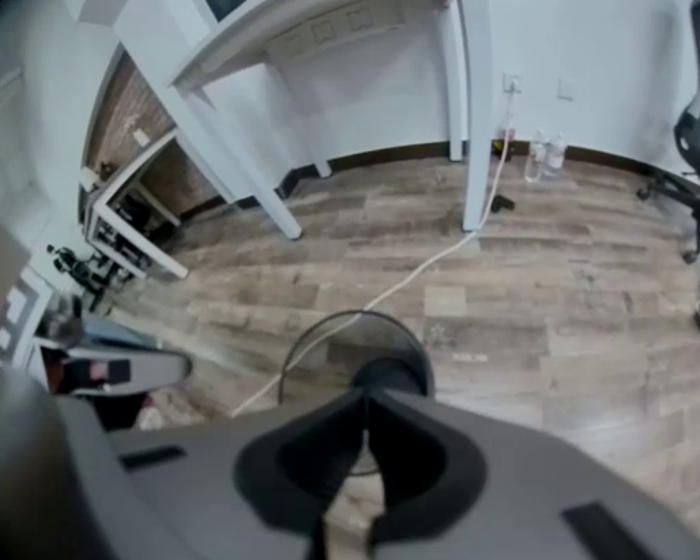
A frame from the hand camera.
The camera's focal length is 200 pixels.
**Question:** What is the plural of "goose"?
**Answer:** The plural of "goose" is "geese".

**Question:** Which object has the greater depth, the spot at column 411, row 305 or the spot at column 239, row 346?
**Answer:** spot at column 239, row 346

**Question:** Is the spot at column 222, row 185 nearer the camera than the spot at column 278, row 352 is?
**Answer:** no

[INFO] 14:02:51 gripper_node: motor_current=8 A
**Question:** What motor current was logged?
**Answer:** The logged motor current was 8 A.

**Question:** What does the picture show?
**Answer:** A wide-angle view from a gripper camera looks over a wood-look floor with white desks, a white cable and a black chair near the edge.

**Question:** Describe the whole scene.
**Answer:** A gray and black gripper fills the bottom of a wide-angle view of an office-like room. White desks stand along a white wall, and a white cable runs from a wall outlet across the wood-look floor. Clear plastic bottles sit by the wall, and part of a black wheeled chair is at the right.

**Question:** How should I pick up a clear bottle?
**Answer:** Grip it gently around the middle and keep it upright, so the thin plastic doesn't get crushed.

